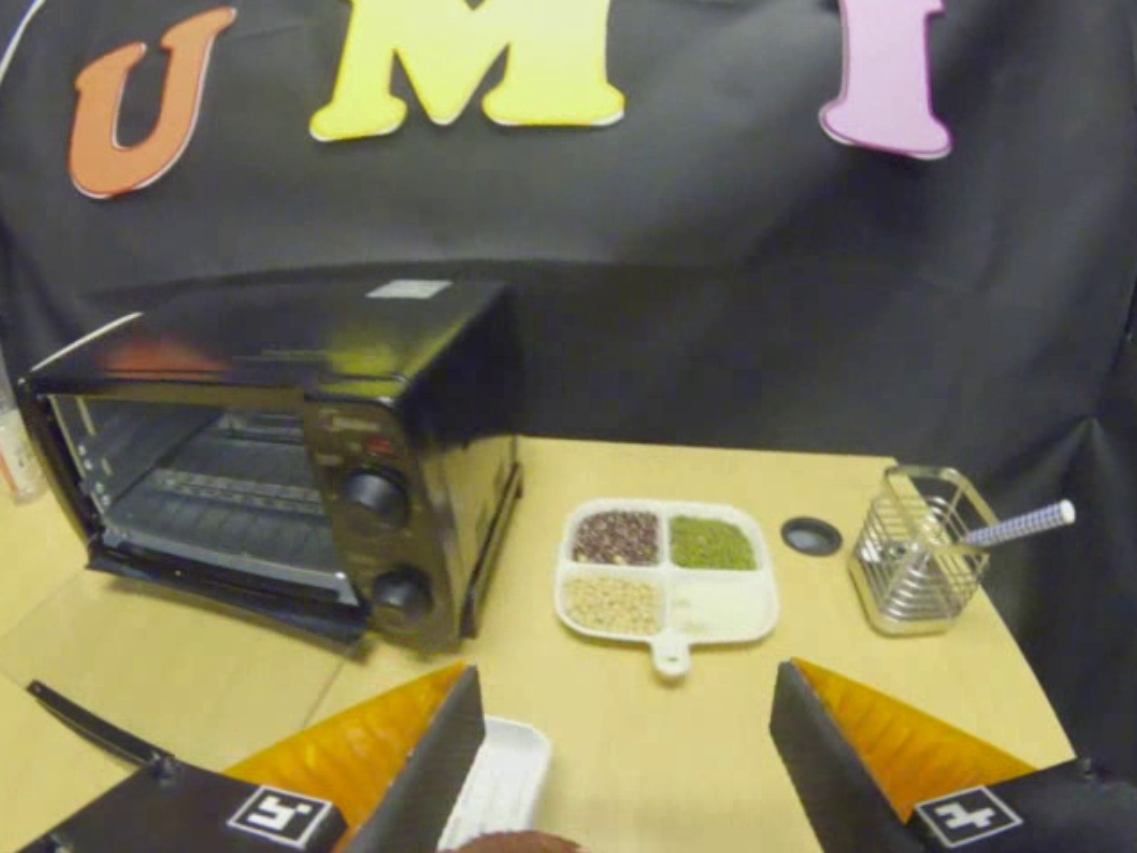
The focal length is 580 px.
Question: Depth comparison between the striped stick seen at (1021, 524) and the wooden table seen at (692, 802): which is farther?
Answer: It would be the striped stick.

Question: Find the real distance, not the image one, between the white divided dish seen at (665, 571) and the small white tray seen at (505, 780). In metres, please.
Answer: About 0.21 metres.

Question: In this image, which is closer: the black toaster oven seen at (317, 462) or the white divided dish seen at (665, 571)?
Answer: The black toaster oven is closer to the camera.

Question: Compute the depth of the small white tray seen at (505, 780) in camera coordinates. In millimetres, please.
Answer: Looks like 244 millimetres.

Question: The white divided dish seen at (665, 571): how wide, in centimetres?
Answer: Probably around 16 centimetres.

